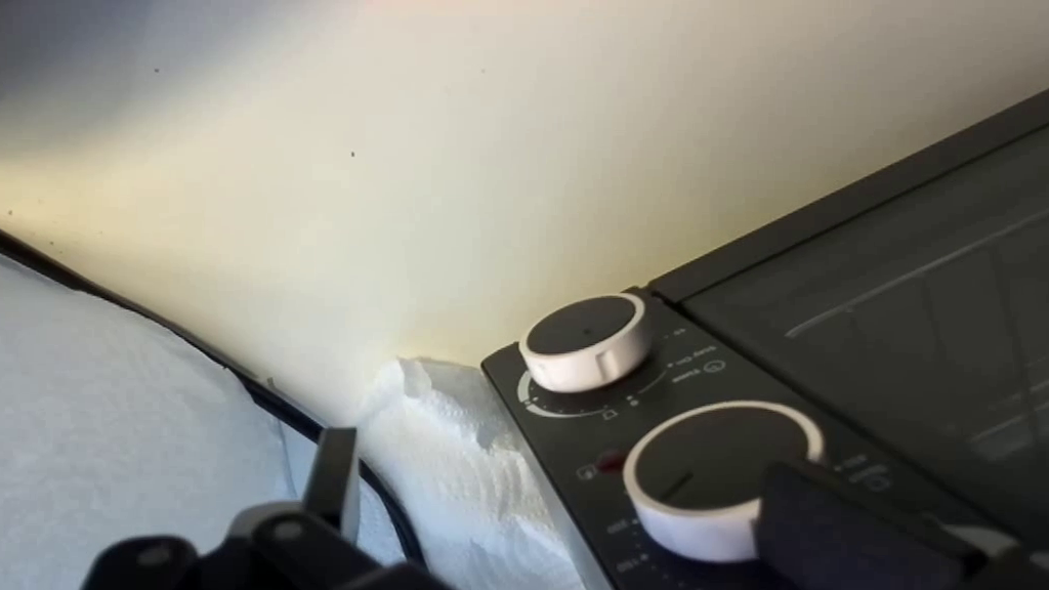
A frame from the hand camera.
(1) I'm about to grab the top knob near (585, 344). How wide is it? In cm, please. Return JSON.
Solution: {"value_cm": 3.9}
